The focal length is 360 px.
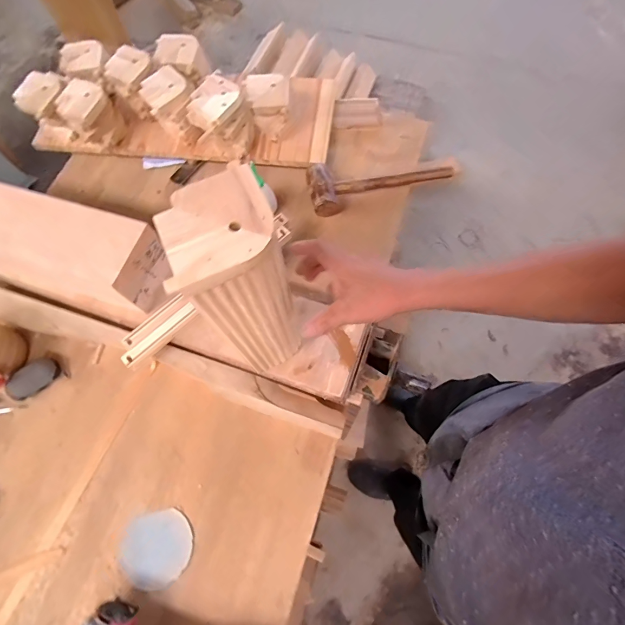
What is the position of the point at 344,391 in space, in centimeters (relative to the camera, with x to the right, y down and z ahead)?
(5.4, 13.3, 60.3)

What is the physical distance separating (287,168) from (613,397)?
73.5cm

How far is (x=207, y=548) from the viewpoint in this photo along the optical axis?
58.2 cm

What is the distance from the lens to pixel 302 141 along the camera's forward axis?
0.828m

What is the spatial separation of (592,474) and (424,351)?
1236 mm

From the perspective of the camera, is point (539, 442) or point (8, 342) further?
point (8, 342)

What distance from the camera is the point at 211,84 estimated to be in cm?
75.1

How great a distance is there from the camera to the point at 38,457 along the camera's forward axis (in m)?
0.632

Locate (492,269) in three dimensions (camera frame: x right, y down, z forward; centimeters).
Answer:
(86.3, -20.6, 173.0)

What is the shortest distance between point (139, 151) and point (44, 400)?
0.574 metres

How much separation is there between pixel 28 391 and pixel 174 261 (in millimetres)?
585

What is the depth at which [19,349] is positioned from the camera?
687mm

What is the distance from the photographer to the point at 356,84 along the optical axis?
5.532 feet

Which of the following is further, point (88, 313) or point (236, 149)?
point (236, 149)

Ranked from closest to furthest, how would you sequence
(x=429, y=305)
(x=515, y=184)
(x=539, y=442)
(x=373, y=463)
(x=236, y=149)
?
(x=539, y=442) → (x=429, y=305) → (x=236, y=149) → (x=373, y=463) → (x=515, y=184)

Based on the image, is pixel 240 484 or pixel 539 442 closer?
pixel 539 442

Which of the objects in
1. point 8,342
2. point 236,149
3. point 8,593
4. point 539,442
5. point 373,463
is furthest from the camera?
point 373,463

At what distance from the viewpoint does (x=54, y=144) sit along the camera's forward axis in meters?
0.860

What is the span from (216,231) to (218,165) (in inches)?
24.43

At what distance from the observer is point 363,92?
1.718 metres

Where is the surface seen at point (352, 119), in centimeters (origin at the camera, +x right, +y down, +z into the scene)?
(9.8, -47.0, 87.9)

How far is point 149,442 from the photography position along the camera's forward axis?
650mm

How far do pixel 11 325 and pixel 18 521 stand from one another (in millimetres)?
346
